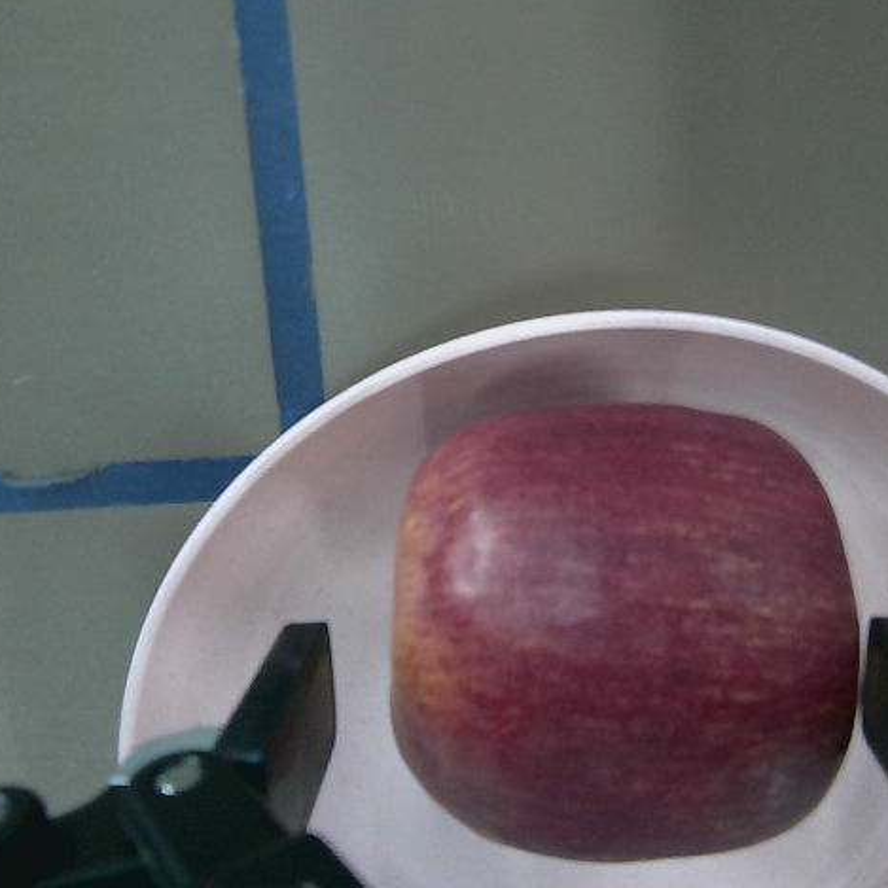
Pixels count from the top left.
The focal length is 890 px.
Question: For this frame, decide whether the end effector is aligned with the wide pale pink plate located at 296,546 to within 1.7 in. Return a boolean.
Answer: false

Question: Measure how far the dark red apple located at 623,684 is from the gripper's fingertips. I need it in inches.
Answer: around 1.7 in

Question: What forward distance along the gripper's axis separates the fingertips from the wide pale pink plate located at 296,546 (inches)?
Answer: around 0.8 in

